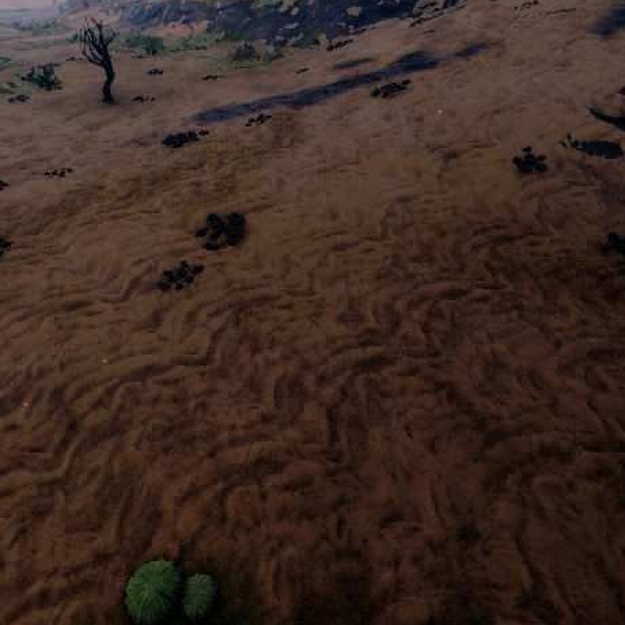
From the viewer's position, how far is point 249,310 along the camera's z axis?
4.36 meters

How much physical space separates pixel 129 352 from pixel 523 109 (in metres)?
7.17

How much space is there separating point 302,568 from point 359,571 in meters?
0.32

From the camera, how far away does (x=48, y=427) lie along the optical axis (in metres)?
3.11

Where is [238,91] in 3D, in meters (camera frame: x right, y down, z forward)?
(-2.01, -5.84, 11.54)

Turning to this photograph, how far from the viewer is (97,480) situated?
9.23 ft

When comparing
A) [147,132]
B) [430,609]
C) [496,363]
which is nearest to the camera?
[430,609]

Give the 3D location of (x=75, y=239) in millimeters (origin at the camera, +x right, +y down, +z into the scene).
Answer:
(-3081, -937, 5377)

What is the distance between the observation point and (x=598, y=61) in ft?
26.5

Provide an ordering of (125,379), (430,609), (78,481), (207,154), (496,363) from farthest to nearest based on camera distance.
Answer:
(207,154)
(496,363)
(125,379)
(78,481)
(430,609)

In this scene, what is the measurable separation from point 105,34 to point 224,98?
19.0 m

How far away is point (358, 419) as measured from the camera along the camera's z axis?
3337 millimetres

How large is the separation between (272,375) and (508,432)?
182cm

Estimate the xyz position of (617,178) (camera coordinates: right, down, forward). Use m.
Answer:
(4.11, -1.81, 6.40)

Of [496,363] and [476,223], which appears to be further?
[476,223]

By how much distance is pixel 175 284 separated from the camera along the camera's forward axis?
468 centimetres

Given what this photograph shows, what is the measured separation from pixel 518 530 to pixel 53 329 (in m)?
4.15

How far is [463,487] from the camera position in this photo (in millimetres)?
2923

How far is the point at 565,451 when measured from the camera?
3.18 metres

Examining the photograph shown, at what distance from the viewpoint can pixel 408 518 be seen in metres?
2.74

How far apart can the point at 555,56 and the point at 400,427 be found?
27.8 feet

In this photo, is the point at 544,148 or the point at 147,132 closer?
the point at 544,148

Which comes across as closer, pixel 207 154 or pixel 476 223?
pixel 476 223
